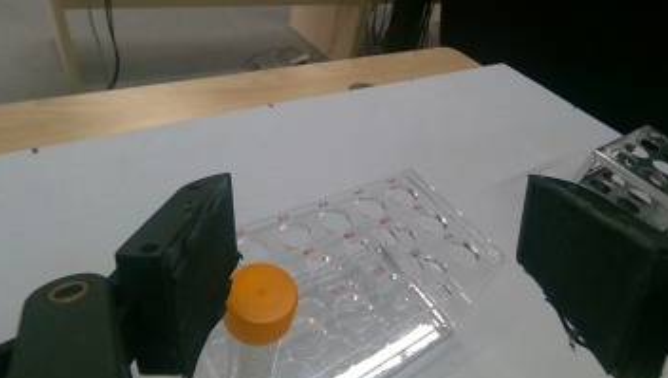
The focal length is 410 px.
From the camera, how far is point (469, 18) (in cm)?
139.5

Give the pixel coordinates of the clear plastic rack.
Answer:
(380, 251)

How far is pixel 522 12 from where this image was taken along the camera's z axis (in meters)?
1.20

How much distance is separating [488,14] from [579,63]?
0.36 meters

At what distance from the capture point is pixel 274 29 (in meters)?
2.32

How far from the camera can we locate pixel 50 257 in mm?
244

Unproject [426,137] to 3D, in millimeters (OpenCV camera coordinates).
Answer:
(94, -52, 423)

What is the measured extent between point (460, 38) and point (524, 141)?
3.729 ft

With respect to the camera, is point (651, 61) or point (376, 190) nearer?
point (376, 190)

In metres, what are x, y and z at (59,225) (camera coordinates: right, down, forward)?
(-0.175, 0.023, 0.262)

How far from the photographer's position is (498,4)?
1.28m

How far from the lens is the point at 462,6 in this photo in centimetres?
141.8

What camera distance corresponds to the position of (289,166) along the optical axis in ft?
1.14

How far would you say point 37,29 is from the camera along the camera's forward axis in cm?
183.6

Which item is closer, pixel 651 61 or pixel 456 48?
pixel 651 61

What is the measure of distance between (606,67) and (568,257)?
3.892 feet

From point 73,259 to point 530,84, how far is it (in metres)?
0.58
